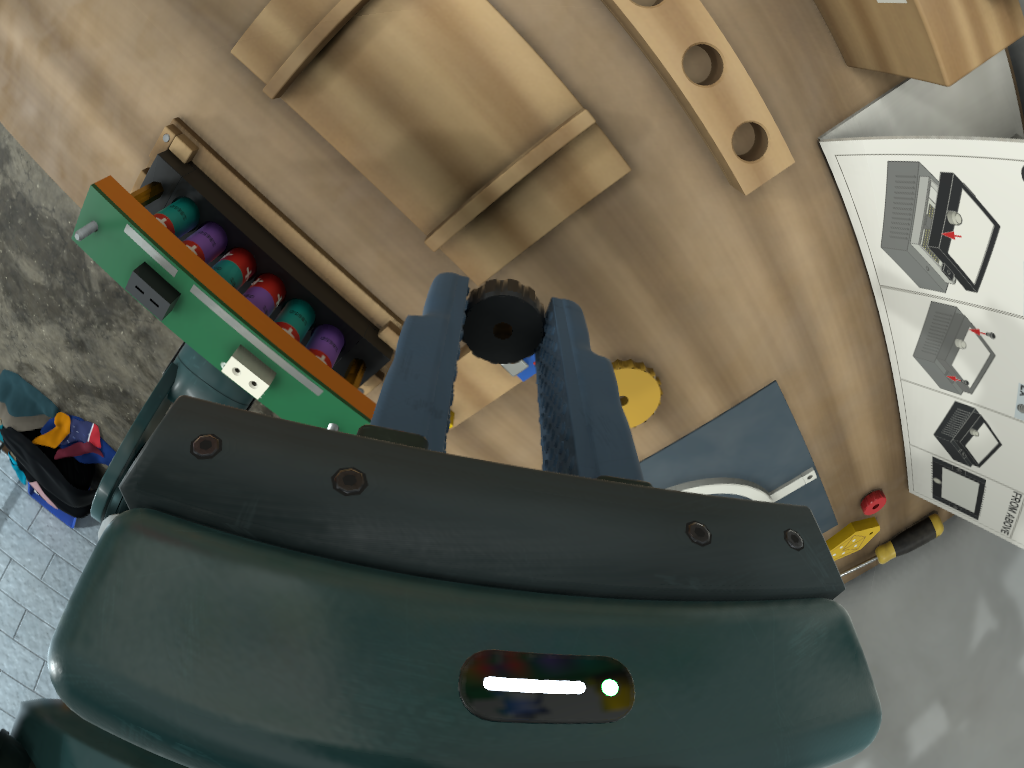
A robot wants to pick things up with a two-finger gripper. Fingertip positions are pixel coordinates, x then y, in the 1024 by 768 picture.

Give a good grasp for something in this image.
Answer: [[484, 155], [525, 200]]

